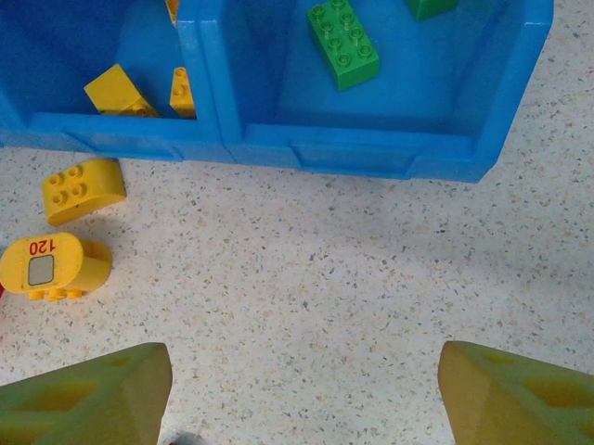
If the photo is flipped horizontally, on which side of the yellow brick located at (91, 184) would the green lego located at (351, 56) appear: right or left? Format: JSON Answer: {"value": "left"}
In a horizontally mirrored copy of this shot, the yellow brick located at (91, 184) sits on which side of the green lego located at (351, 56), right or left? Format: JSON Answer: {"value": "right"}
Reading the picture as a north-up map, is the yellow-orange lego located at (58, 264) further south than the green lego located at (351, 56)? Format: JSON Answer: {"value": "yes"}
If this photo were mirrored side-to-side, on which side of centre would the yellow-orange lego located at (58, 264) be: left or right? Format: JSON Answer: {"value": "right"}
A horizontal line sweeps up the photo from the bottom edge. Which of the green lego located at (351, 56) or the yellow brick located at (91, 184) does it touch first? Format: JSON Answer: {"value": "the yellow brick"}
